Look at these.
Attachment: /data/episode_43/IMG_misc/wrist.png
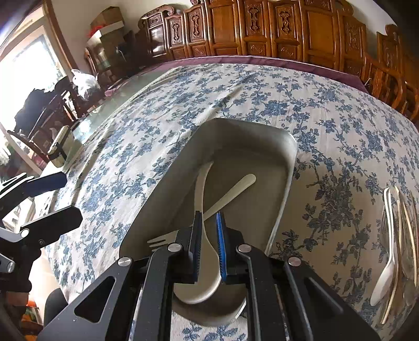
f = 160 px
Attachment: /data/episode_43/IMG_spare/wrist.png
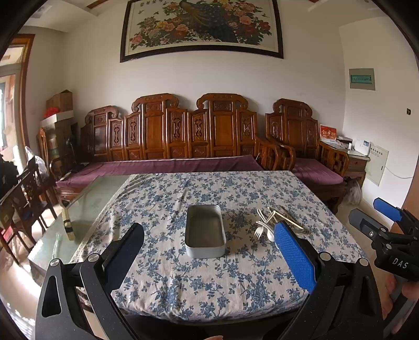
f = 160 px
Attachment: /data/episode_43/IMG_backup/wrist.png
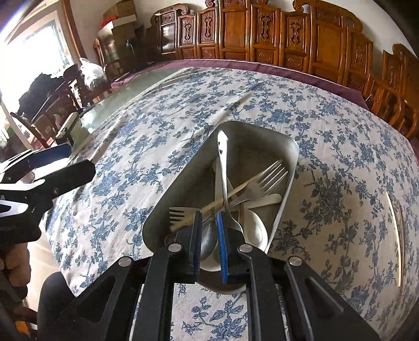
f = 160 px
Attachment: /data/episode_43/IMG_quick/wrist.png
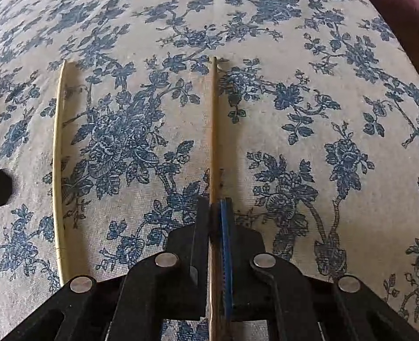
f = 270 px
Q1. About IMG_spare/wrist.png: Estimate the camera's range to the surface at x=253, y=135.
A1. 1573 millimetres

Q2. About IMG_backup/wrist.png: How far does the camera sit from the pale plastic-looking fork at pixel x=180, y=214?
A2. 194 millimetres

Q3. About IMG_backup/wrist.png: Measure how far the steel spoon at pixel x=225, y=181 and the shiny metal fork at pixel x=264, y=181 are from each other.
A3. 53 millimetres

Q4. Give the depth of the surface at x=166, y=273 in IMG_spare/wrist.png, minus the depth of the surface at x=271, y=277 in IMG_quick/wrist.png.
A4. 315 millimetres

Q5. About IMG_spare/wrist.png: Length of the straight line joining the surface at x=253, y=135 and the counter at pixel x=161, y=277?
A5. 1512 millimetres

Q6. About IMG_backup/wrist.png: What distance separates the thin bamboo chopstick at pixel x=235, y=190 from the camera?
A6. 202 millimetres

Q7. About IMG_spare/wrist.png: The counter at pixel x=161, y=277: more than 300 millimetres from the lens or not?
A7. yes

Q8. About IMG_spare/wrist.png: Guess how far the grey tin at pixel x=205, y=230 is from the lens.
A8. 553 millimetres

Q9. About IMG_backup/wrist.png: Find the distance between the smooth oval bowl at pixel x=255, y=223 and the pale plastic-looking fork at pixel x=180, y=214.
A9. 90 millimetres

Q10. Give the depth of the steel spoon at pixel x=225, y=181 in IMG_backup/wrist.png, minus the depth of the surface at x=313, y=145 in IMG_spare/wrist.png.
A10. -1373 millimetres

